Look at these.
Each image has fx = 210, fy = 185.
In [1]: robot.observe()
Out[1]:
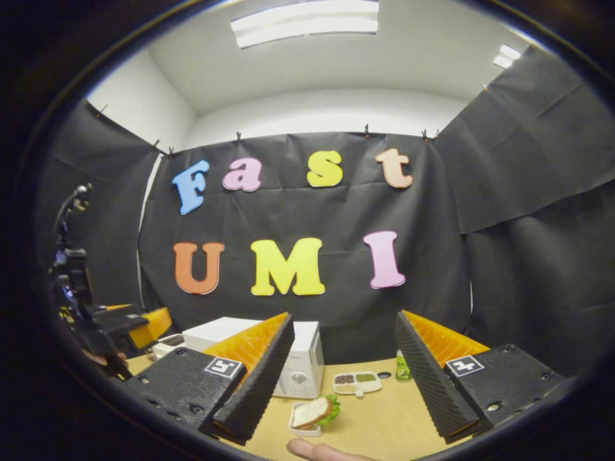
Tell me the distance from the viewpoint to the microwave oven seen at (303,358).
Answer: 439 millimeters
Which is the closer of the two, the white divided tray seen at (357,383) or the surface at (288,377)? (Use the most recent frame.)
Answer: the surface at (288,377)
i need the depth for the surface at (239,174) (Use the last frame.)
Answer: 1079 millimeters
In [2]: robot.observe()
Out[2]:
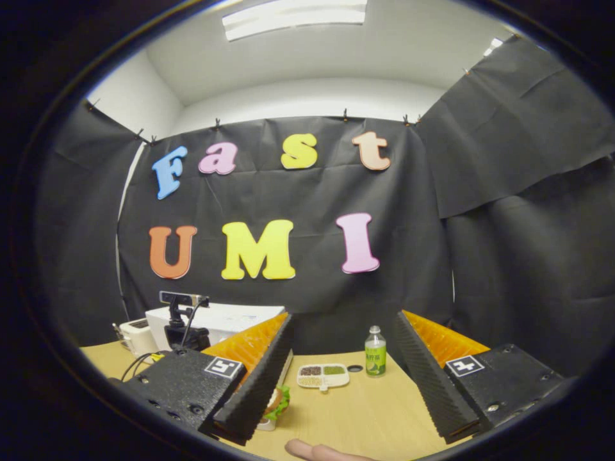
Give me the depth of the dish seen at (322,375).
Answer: 499 millimeters
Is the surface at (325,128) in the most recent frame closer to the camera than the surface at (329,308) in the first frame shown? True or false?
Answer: false
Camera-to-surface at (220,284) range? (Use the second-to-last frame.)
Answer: 937 millimeters
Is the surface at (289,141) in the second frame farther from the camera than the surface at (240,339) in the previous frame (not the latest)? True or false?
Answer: true
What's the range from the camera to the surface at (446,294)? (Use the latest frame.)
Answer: 757 millimeters
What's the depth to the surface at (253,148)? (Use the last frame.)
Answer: 1041 millimeters
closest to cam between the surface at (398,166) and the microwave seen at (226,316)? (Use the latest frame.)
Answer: the microwave seen at (226,316)
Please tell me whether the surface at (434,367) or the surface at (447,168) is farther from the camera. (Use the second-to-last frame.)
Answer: the surface at (447,168)
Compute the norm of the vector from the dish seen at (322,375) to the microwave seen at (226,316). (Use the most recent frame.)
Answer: 368 millimeters
